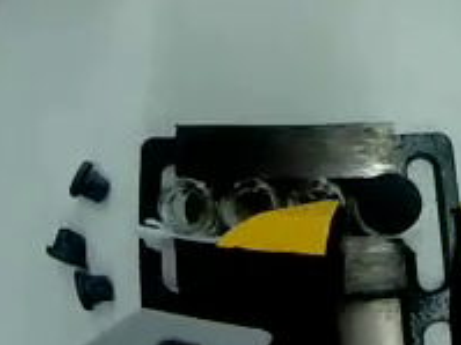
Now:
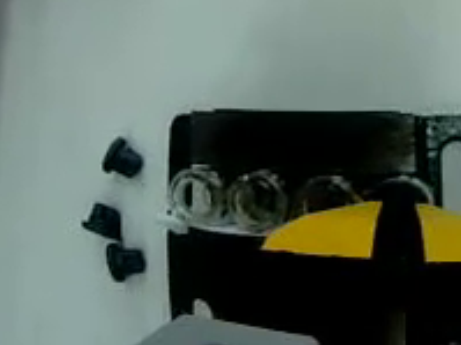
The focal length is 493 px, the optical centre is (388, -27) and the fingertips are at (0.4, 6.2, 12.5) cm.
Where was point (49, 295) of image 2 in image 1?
[10, 324]
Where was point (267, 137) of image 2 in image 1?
[247, 150]
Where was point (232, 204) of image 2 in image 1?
[219, 215]
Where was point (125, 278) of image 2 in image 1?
[94, 305]
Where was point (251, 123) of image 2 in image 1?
[230, 137]
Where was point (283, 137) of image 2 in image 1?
[262, 150]
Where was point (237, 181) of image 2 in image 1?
[228, 191]
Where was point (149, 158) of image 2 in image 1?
[116, 182]
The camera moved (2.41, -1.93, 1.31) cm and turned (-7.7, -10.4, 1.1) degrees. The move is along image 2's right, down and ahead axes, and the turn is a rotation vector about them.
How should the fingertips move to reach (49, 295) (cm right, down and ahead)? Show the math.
In image 1: (10, 324)
Lens distortion: too large to triangulate
Depth by eye ≈ 16.7 cm
Right of the camera ≈ -17.4 cm
Down from the camera ≈ 16.6 cm
From the fingertips = (right, down, depth) − fingertips = (-17.4, 16.6, 16.7) − (0.4, 6.2, 12.5) = (-17.8, 10.4, 4.2) cm
If I closed now, would that point be between the fingertips? no
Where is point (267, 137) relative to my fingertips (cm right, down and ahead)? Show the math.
In image 1: (247, 150)
Lens distortion: large, but it has little effect on this depth
Without the rotation = (247, 150) rotated by (7.7, 10.4, -1.1) degrees = (346, 75)
Parallax in x = 346 − 267 = 79 px
Pixels from centre = 346 − 388 = -42 px
Depth = (focal length × move right − pixels from centre × move ahead) / parallax = (493 × 2.41 − (-42) × 1.31) / 79 = (1188.13 − (-55.02)) / 79 = 1243.15 / 79 = 15.7 cm
Right of the camera ≈ -4.1 cm
Down from the camera ≈ 5.6 cm
From the fingertips = (right, down, depth) − fingertips = (-4.1, 5.6, 15.7) − (0.4, 6.2, 12.5) = (-4.5, -0.6, 3.2) cm
If I closed now, would that point be between the fingertips? no
